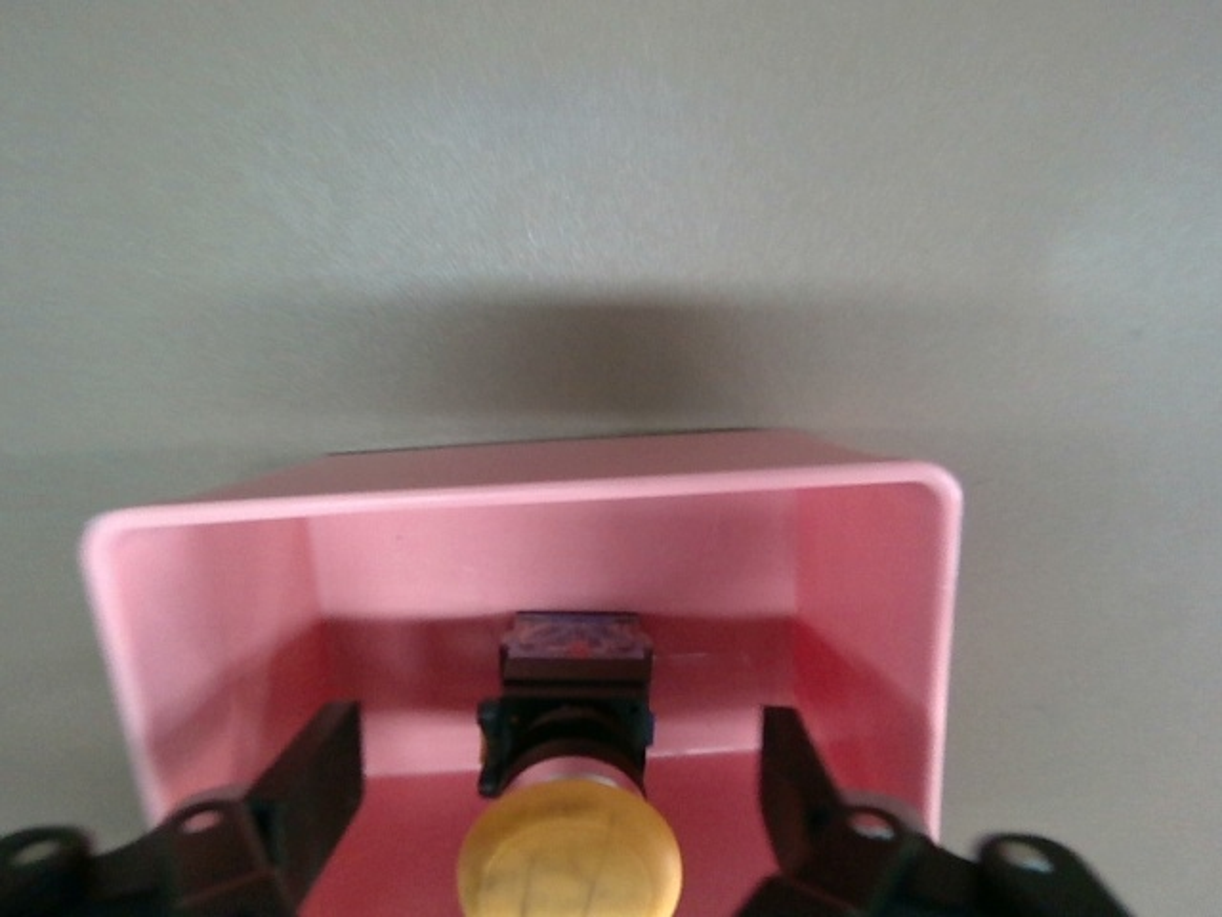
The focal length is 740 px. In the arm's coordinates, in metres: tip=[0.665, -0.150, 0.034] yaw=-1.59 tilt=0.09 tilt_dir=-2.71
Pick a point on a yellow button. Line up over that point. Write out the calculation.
Yellow button: pixel (562, 849)
Where the gripper would land: (567, 730)
Offset right in the picture ≈ 0.000 m
Offset up in the picture ≈ 0.008 m, after correcting for the viewing angle (in raw pixels, the point is below the landing spot)
Picture right, in the arm's axes = (cos(yaw), sin(yaw)) = (cos(-1.59), sin(-1.59)) = (-0.019, -1.000)
Picture up, in the arm's axes = (-sin(yaw), cos(yaw)) = (1.000, -0.019)
Move = offset right × picture right + offset up × picture up = 0.000 × (-0.019, -1.000) + 0.008 × (1.000, -0.019) = (0.008, 0.000) m
New position = tip + move = (0.665, -0.150) + (0.008, 0.000) = (0.673, -0.150) m
Distance to move = √(0.008² + 0.000²) = 0.008 m
Lined up before moving (within 0.02 m)? 0.008 < 0.02, so yes
